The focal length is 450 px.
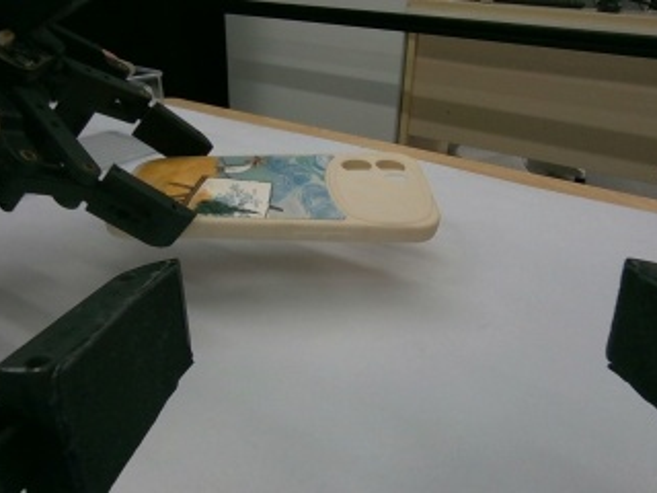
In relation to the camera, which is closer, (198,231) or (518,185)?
(198,231)

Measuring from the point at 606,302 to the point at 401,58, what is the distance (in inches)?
52.93

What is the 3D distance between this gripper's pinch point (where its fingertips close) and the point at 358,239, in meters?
0.113

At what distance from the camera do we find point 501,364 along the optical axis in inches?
8.11

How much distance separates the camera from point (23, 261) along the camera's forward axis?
0.911 feet

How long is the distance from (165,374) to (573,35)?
1.100m

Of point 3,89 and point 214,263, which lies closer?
point 3,89

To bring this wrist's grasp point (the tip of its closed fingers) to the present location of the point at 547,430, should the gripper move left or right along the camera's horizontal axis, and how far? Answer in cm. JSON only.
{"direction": "right", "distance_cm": 7.2}

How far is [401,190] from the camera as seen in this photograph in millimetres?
248

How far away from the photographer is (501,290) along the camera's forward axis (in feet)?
0.846

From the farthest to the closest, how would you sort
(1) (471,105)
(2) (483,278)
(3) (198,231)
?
(1) (471,105), (2) (483,278), (3) (198,231)

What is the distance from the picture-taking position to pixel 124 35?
1.354 metres

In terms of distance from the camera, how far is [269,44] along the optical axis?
1.645 metres

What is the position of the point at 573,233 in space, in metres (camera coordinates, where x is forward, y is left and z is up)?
(0.321, -0.184, 0.010)

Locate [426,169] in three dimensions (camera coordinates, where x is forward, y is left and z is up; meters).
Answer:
(0.425, -0.095, 0.074)

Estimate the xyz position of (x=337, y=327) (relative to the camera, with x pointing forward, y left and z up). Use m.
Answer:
(0.229, -0.005, -0.041)

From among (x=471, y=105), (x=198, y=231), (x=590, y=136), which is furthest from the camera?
(x=471, y=105)

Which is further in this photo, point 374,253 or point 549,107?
point 549,107

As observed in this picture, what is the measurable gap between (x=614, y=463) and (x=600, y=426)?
17 mm

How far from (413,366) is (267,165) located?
137 mm

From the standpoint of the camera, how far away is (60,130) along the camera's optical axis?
18.6 cm

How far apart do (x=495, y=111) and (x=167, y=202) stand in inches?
54.68

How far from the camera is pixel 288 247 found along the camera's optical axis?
29.7 cm

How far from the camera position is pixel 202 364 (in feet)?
0.677

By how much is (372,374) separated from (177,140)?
178mm

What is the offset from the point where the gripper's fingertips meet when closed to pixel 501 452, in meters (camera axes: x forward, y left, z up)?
(0.055, -0.050, -0.073)

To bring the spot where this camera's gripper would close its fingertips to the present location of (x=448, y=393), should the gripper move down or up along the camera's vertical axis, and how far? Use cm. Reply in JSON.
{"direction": "down", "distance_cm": 5.8}
